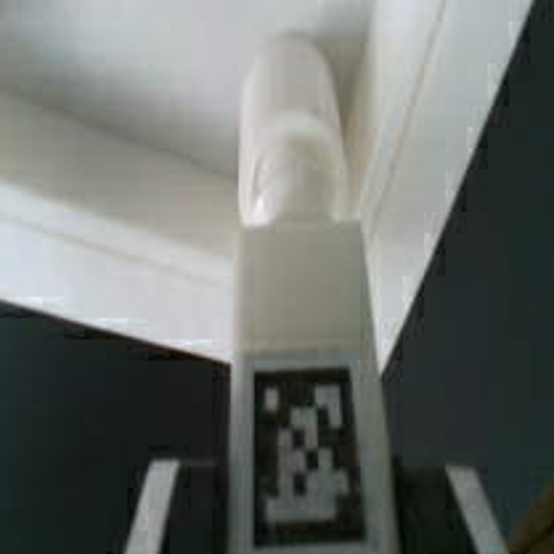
Taking depth into account, the point at (277, 234) and the point at (364, 173) are 4.9cm apart.
The camera sees the point at (277, 234) at a depth of 8.5cm.
The z-distance from the camera to the point at (422, 375) is 20.3cm.
The vector from the point at (17, 284) to the point at (446, 330) has a length of 17.1cm.
From the lens, the point at (117, 520) is about 24.6cm away.
The actual distance between the point at (422, 375) and the point at (117, 520) is close to 17.7cm.
The point at (33, 502) sits 23.5cm from the camera.
The front-to-back separation from the point at (364, 173) back to the point at (446, 330) is 6.8cm.
